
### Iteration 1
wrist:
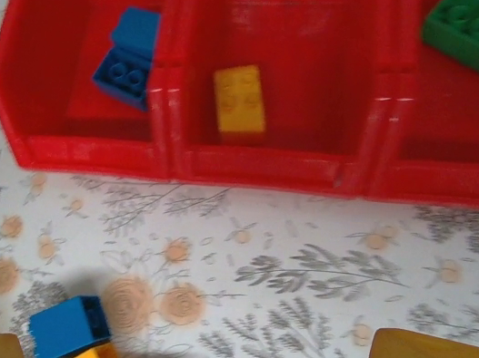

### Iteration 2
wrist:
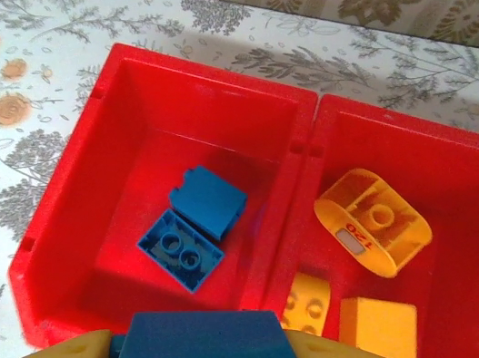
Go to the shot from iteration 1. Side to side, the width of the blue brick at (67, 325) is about 0.03 m.
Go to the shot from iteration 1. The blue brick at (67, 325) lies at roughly 0.23 m from the camera.
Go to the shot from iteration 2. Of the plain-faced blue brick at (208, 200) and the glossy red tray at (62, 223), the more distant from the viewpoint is the plain-faced blue brick.
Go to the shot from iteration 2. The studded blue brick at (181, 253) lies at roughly 0.22 m from the camera.
